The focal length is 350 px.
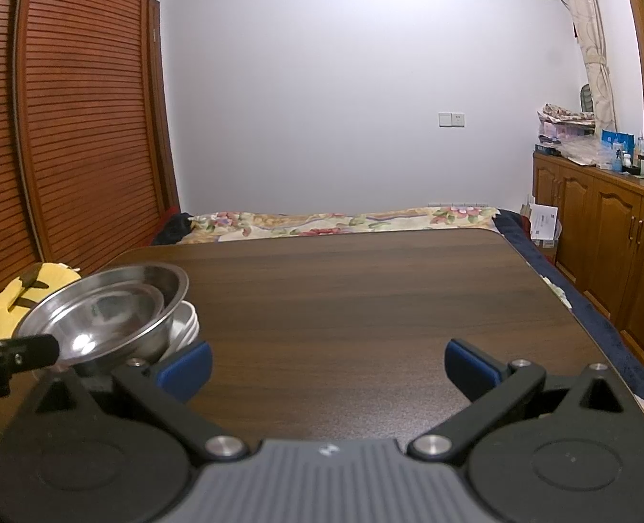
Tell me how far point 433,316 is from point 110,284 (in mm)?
335

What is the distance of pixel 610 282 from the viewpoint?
48.69 inches

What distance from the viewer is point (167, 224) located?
1.446 metres

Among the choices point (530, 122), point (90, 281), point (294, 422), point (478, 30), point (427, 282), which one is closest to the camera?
point (294, 422)

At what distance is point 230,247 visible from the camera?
590 mm

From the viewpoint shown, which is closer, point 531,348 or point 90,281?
point 531,348

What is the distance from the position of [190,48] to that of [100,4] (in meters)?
1.397

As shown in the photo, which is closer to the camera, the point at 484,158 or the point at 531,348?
the point at 531,348

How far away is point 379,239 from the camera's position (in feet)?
1.804

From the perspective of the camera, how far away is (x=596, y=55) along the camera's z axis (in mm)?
1367

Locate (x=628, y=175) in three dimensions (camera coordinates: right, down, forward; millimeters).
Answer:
(1440, -400, 1148)

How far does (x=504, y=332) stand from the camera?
0.963 ft

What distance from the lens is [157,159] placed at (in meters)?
1.421

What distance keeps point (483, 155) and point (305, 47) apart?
140.3 centimetres

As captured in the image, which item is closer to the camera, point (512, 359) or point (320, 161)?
point (512, 359)

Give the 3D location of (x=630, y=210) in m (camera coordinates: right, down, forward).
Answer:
(1.300, -0.213, 1.051)

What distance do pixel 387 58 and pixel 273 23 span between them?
0.819 metres

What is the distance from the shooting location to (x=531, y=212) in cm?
199.0

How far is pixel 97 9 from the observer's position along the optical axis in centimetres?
86.4

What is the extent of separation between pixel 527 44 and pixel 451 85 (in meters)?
0.692

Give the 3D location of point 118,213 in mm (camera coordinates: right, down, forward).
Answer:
(-791, -183, 1199)

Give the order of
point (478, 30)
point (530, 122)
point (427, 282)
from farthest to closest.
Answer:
point (530, 122) → point (478, 30) → point (427, 282)

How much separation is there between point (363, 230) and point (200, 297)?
111.6 cm
